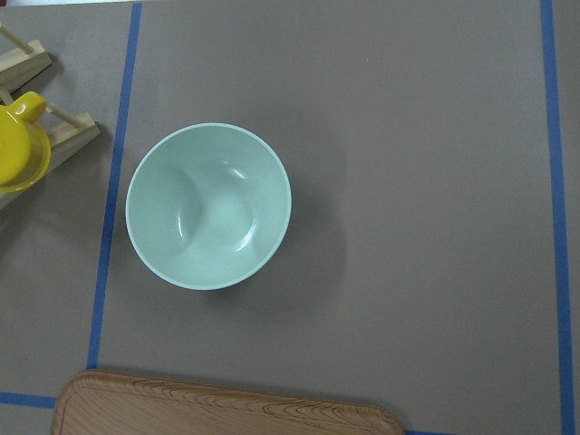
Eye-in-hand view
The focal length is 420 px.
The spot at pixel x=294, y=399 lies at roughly 34.6 cm from the camera.
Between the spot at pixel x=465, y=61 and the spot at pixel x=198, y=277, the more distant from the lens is the spot at pixel x=465, y=61.
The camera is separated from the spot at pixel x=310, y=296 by 36.6 cm.
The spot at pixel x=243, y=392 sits 35.1 cm from the camera.
